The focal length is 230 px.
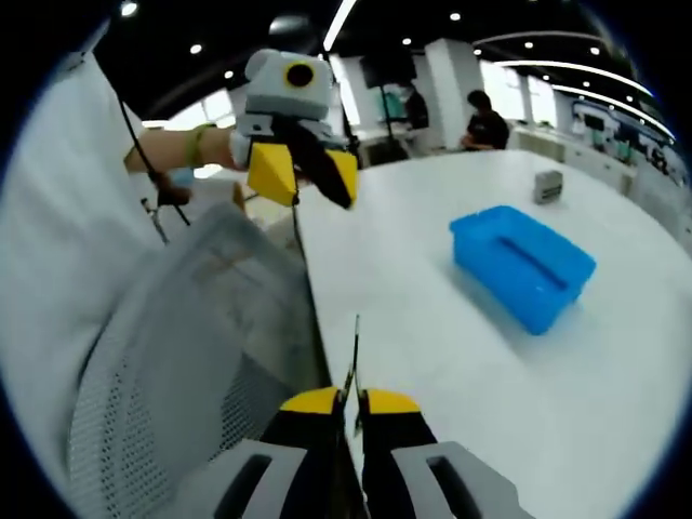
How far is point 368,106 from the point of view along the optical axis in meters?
3.357

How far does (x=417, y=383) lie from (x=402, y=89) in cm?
259.2

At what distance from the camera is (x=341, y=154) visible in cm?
15.5

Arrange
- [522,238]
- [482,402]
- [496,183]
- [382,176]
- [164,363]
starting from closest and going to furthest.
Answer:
[164,363] → [482,402] → [522,238] → [496,183] → [382,176]

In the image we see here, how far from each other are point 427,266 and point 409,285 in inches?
1.70

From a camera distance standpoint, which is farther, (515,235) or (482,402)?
(515,235)

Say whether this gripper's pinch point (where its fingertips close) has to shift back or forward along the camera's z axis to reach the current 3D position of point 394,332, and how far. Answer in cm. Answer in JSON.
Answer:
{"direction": "forward", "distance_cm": 9.5}

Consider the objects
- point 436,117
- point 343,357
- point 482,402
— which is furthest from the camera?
point 436,117

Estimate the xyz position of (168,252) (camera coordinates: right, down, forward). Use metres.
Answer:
(-0.170, -0.022, 0.164)

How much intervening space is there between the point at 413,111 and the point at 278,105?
2430 mm

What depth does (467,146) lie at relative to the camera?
1.586m

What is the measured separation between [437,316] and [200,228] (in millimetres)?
275

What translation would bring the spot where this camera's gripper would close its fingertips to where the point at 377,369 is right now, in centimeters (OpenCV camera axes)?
(2.1, 2.3, 6.8)

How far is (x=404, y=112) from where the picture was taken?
1.460 m

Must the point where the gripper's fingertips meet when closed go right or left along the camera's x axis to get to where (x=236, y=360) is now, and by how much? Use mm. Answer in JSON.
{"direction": "left", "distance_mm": 108}

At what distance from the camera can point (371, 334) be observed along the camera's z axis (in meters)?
0.225

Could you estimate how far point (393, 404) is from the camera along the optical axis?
3.34 inches

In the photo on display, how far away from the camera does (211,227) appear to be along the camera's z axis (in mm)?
230

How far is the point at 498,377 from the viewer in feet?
0.504

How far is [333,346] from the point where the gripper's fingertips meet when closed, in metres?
0.099

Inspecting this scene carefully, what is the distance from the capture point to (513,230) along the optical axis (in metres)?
0.259

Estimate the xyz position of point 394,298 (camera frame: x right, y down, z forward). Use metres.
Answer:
(0.051, 0.027, 0.256)

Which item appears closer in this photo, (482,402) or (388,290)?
(482,402)

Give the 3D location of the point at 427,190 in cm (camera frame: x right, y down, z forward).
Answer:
(18.4, -20.0, 49.2)

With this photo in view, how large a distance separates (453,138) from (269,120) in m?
4.122

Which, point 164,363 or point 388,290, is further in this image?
point 388,290

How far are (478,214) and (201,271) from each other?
0.336m
